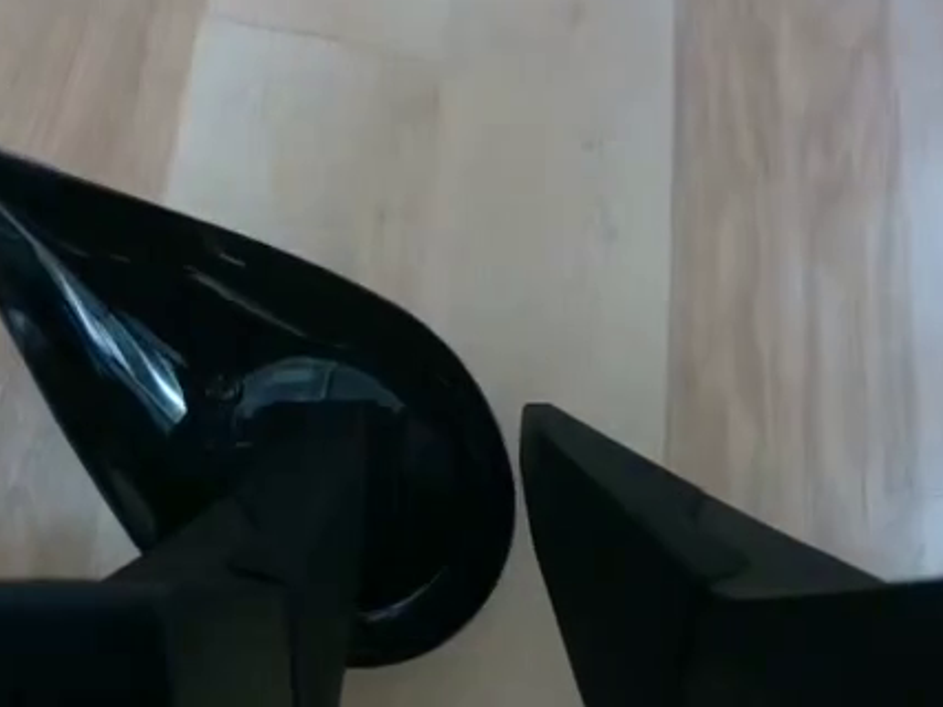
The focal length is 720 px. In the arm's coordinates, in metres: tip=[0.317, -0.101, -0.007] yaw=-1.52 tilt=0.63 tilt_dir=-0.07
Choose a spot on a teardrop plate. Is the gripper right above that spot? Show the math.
Teardrop plate: at (202, 389)
Where the gripper would land: (448, 441)
Gap right in the picture ≈ -0.036 m
Gap up in the picture ≈ 0.005 m
Picture right, in the arm's axes = (cos(yaw), sin(yaw)) = (cos(-1.52), sin(-1.52)) = (0.051, -0.999)
Picture up, in the arm's axes = (-sin(yaw), cos(yaw)) = (0.999, 0.051)
Move = gap right · picture right + gap up · picture up = -0.036 · (0.051, -0.999) + 0.005 · (0.999, 0.051) = (0.003, 0.036) m
New position = tip + move = (0.317, -0.101) + (0.003, 0.036) = (0.320, -0.065) m
Distance to move = √(0.003² + 0.036²) = 0.036 m
Lined up (within 0.02 m)? 0.036 ≥ 0.02, so no
